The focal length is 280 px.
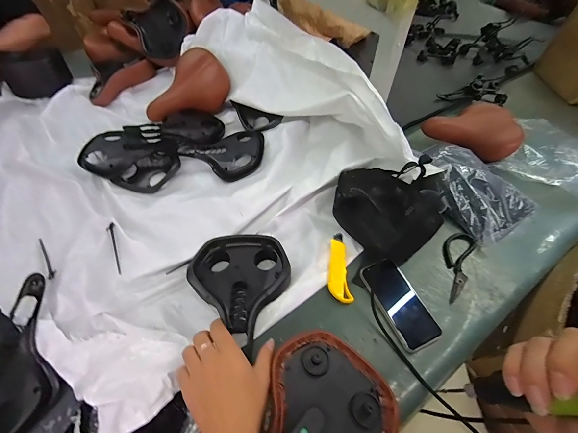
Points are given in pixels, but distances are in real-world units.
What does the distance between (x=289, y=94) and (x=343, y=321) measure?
576 millimetres

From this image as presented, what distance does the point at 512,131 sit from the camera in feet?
2.37

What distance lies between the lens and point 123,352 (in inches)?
16.45

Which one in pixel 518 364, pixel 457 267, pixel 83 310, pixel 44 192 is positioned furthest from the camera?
pixel 44 192

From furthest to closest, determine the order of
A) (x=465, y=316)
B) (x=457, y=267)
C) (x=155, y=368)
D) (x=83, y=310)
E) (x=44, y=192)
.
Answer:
(x=44, y=192)
(x=457, y=267)
(x=465, y=316)
(x=83, y=310)
(x=155, y=368)

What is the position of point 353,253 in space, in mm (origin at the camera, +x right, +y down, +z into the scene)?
(134, 77, 581)

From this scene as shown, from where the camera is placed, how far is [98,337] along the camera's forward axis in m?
0.45

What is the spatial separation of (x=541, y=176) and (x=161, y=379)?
89.5cm

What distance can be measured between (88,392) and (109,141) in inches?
22.53

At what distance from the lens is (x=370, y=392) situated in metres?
0.41

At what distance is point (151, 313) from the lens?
0.49 metres

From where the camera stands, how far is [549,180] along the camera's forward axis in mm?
663

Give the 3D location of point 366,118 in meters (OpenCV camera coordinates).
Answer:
(0.178, -0.225, 0.645)

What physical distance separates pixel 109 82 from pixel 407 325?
1019mm

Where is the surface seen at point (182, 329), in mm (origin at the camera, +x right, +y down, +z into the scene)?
(-185, 197, 487)

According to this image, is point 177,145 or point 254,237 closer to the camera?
point 254,237

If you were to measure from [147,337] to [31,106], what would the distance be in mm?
906

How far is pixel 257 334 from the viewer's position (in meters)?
0.47

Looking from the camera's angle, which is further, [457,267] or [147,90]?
[147,90]

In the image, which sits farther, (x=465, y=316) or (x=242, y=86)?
(x=242, y=86)

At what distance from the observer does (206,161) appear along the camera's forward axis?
0.69m

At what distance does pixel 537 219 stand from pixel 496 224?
0.371 ft

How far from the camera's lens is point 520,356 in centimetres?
25.8
